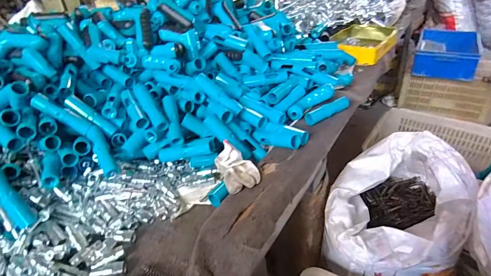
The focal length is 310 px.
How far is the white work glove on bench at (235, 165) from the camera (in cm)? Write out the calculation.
Opposite edges: (225, 140), (249, 188)
Actual size ≈ 10.2 cm
Size in pixels = √((249 − 225)² + (188 − 140)²) = 54 px
Depth = focal length × actual size / size in pixels = 310 × 10.2 / 54 = 58.6 cm
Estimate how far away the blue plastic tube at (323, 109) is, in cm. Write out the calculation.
Opposite edges: (304, 121), (349, 99)
Actual size ≈ 11.8 cm
Size in pixels = √((349 − 304)² + (121 − 99)²) = 50 px
Depth = focal length × actual size / size in pixels = 310 × 11.8 / 50 = 73.2 cm
